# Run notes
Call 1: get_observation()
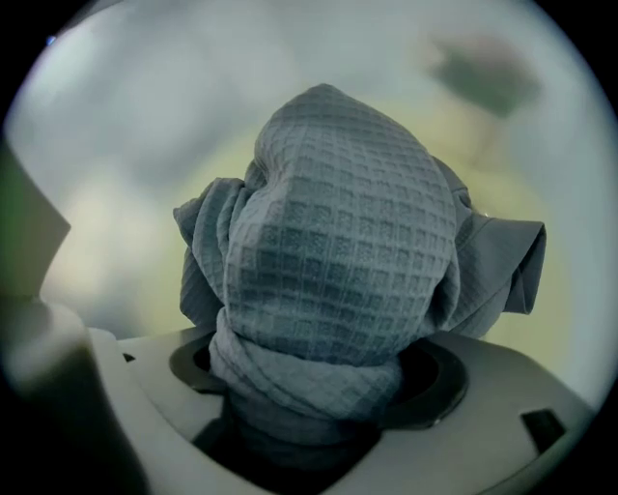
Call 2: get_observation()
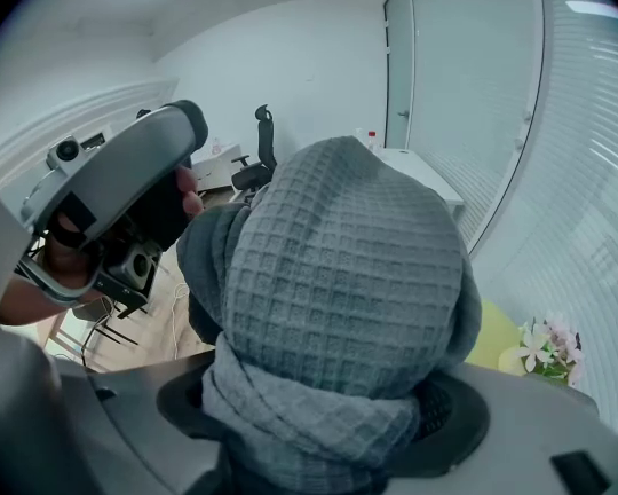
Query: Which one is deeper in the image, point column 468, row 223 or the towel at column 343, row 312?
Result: point column 468, row 223
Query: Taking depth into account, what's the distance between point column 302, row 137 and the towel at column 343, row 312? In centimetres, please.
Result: 263.8
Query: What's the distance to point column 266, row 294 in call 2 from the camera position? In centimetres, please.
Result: 6.4
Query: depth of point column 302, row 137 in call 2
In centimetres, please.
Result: 220.9
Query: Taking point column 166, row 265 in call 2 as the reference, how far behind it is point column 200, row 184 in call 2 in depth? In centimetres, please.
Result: 108.3
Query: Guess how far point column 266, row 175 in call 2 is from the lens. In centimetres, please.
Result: 202.1
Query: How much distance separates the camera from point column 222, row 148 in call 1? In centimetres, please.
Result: 36.9
